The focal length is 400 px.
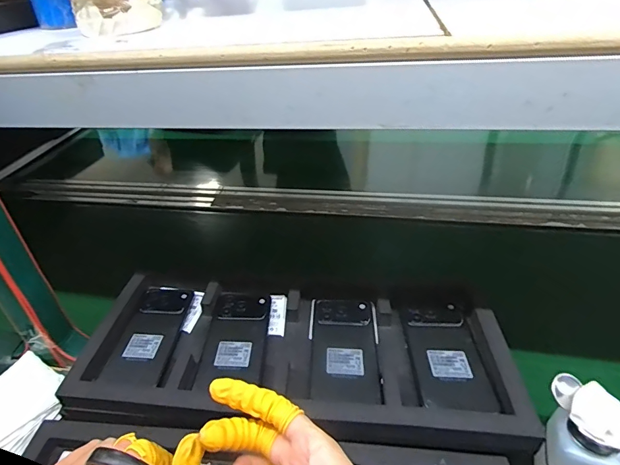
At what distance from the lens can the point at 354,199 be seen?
904mm

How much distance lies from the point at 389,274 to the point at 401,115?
63.4cm

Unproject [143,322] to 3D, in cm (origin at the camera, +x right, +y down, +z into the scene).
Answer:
(-21.9, 11.8, 50.3)

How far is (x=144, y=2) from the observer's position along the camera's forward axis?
0.396 meters

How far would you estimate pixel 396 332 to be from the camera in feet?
1.642

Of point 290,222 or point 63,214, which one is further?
point 63,214

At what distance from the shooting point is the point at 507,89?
0.293m

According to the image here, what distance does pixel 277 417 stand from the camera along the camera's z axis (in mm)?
249

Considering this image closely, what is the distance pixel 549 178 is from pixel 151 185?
1.597 m

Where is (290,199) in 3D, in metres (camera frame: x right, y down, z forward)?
(-0.046, -0.075, 0.911)

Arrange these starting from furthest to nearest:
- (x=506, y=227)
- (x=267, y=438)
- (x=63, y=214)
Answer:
(x=63, y=214)
(x=506, y=227)
(x=267, y=438)

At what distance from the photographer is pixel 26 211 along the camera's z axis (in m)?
0.966

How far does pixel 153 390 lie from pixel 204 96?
1.026ft

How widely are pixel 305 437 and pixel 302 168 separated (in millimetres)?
1262

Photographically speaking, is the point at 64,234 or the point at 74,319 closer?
the point at 74,319

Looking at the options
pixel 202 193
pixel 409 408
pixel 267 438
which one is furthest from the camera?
pixel 202 193

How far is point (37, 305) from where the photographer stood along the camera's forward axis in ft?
1.633

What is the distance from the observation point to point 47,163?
3.769 ft

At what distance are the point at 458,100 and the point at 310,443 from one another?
250 mm

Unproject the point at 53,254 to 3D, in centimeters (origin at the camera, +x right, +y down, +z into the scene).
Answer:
(-74.7, 6.4, 108.9)

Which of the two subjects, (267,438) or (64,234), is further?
(64,234)

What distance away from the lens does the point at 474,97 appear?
29.7cm

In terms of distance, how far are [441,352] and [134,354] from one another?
0.359 m
